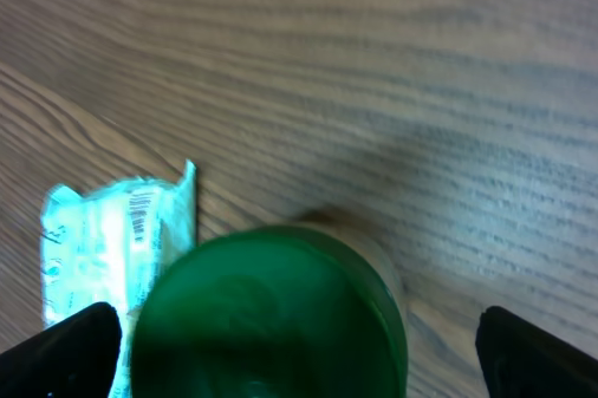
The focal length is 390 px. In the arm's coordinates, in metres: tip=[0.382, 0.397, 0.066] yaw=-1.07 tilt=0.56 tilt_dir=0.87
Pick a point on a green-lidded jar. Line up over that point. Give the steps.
Green-lidded jar: at (272, 321)
Going straight down, the gripper lands at: (300, 324)
Error right in the image ≈ -0.002 m
Error up in the image ≈ 0.005 m
Image right, in the arm's axes = (cos(yaw), sin(yaw)) = (cos(-1.07), sin(-1.07)) = (0.480, -0.877)
Image up, in the arm's axes = (-sin(yaw), cos(yaw)) = (0.877, 0.480)
Move = error right × image right + error up × image up = -0.002 × (0.480, -0.877) + 0.005 × (0.877, 0.480) = (0.003, 0.004) m
New position = tip + move = (0.382, 0.397) + (0.003, 0.004) = (0.385, 0.401) m
Length of the move = √(0.003² + 0.004²) = 0.005 m
Lined up already (within 0.02 m)? 0.005 < 0.02, so yes
